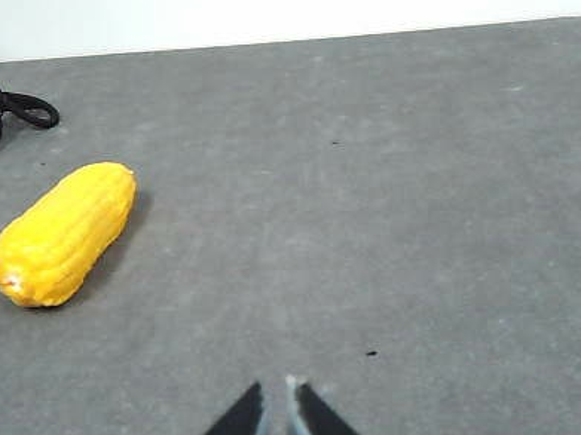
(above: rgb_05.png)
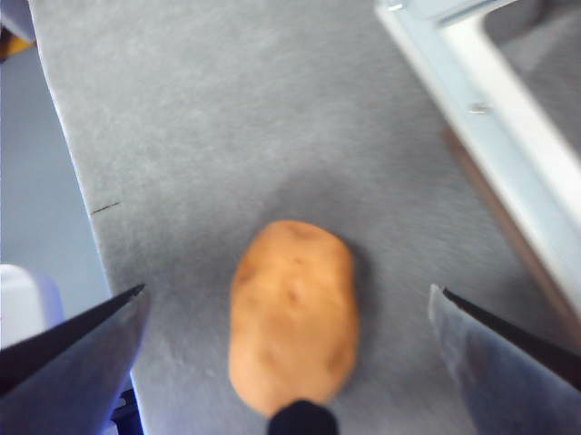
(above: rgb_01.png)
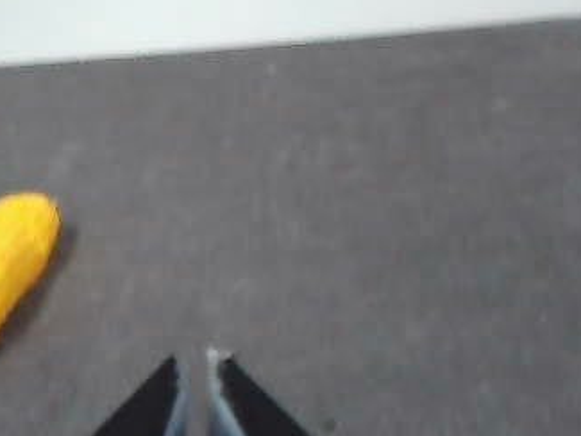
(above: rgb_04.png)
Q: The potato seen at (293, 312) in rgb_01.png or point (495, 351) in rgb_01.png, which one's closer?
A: Point (495, 351) in rgb_01.png.
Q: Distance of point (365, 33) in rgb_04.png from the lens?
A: 79 cm.
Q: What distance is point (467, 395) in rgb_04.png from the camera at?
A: 34 cm.
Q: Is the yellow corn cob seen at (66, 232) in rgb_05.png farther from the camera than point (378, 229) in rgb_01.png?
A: Yes.
